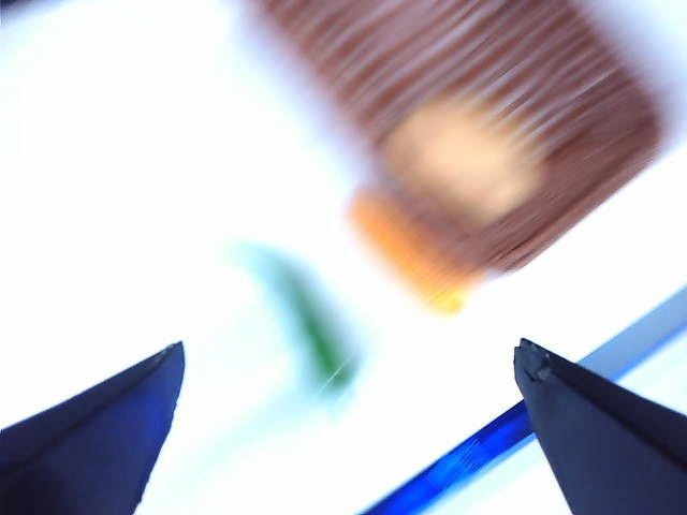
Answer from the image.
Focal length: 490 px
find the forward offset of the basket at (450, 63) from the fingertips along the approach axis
The basket at (450, 63) is 31.4cm ahead.
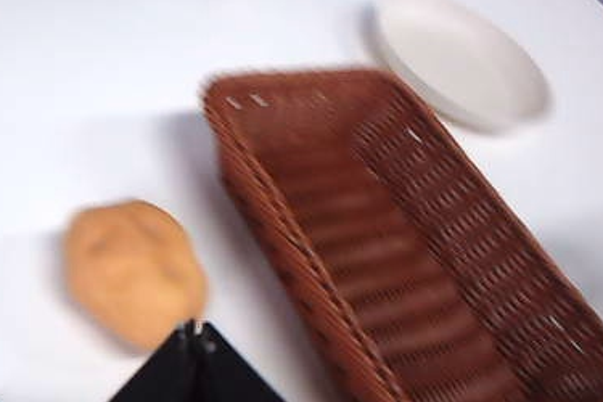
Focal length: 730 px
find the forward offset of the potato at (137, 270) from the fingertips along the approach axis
The potato at (137, 270) is 20.8cm ahead.
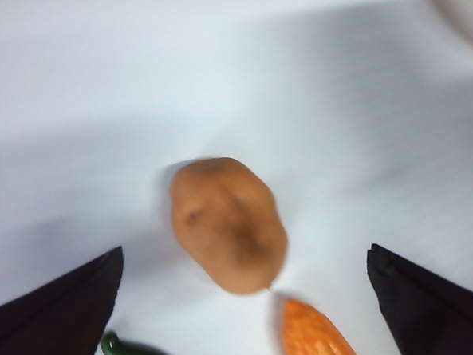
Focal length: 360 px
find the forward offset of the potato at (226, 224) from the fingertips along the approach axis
The potato at (226, 224) is 7.7cm ahead.
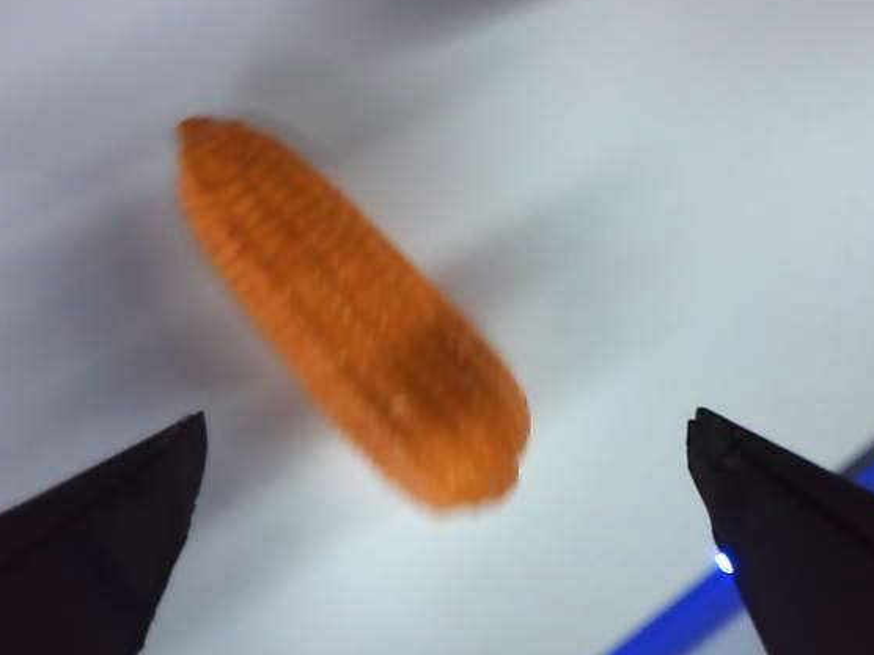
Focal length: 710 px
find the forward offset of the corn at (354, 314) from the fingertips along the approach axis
The corn at (354, 314) is 5.5cm ahead.
